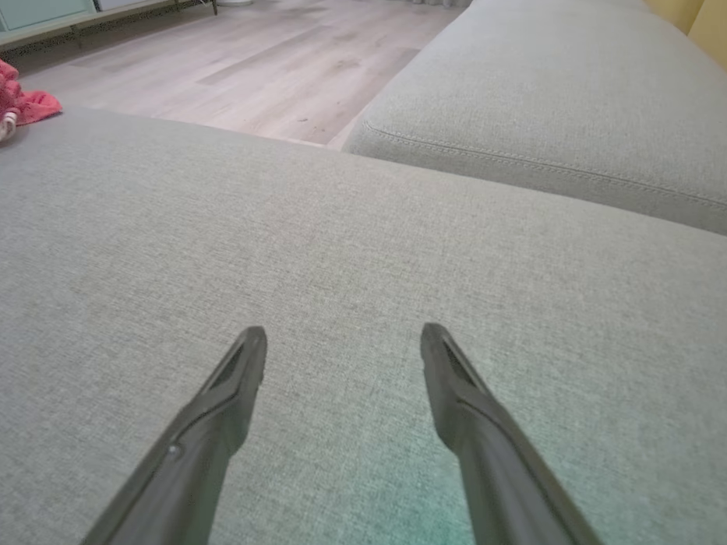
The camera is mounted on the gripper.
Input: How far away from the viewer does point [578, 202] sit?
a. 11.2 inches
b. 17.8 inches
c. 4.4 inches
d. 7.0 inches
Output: a
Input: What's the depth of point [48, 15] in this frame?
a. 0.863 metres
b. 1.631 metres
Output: b
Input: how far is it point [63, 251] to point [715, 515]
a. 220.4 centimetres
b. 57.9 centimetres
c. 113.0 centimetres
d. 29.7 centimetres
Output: d
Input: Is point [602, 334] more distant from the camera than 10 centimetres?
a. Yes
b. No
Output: a
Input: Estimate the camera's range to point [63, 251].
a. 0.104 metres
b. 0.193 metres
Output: b
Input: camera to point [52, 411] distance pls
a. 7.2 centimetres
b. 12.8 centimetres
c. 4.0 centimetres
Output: b
